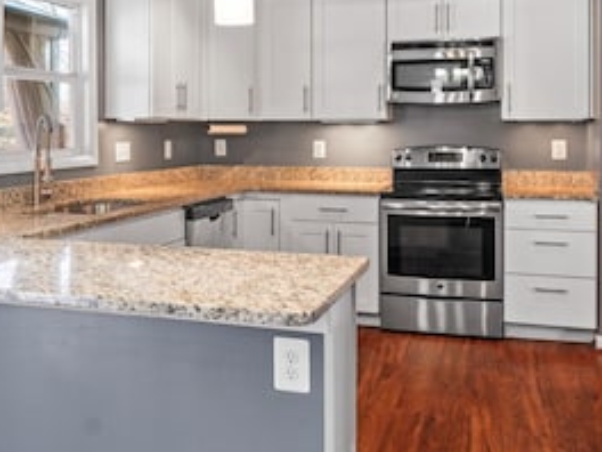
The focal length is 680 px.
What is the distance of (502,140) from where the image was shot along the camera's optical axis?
4626 millimetres

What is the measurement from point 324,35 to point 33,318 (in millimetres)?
3251

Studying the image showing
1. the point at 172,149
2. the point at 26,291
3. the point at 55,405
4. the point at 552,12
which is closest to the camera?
the point at 26,291

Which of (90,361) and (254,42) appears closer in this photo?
(90,361)

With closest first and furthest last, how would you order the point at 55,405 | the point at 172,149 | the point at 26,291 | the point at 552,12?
the point at 26,291 → the point at 55,405 → the point at 552,12 → the point at 172,149

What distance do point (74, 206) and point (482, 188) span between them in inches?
101

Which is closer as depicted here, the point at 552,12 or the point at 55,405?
the point at 55,405

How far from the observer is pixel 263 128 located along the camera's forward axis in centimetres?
518

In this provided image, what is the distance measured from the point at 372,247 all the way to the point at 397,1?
5.46 ft

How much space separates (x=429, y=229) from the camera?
427cm

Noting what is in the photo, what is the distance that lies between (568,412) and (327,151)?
2499 millimetres

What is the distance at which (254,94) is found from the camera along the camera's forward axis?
482 cm

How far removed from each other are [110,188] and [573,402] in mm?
2782

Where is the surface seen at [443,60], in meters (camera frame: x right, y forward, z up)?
(0.94, 4.34, 1.09)

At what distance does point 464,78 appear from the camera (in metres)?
4.31

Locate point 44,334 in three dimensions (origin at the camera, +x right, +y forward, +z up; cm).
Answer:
(-72, 195, -29)

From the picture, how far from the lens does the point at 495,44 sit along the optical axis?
4.27m

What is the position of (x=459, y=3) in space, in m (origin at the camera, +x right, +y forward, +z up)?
(1.04, 4.30, 1.47)

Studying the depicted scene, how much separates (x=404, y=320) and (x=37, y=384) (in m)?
2.82

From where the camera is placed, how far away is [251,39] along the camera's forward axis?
15.7ft

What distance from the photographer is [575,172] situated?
14.8 feet

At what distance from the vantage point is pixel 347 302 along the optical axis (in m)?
1.96
